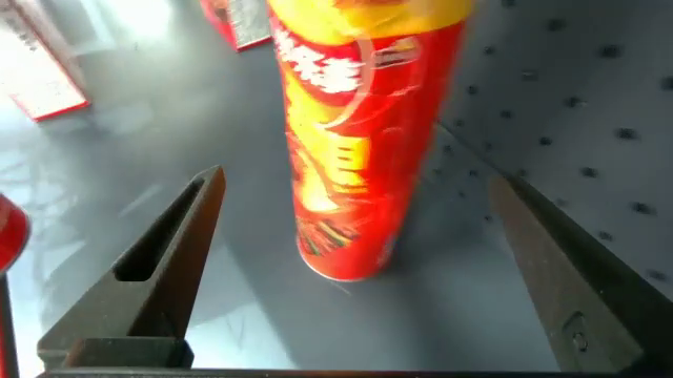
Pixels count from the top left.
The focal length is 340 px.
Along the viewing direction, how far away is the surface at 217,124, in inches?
12.1 inches

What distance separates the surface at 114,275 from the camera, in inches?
3.0 inches

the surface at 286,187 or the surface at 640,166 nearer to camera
the surface at 640,166

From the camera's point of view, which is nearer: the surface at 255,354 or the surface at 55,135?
the surface at 255,354

